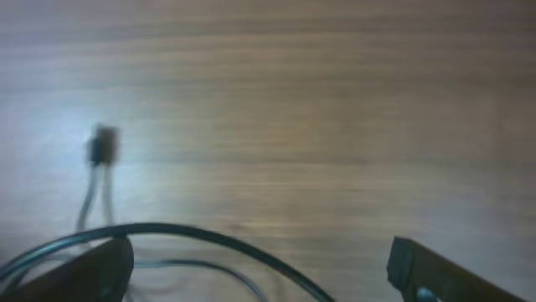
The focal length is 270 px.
| fingertips to the plug seen at (102,147) (mm) | 171 |
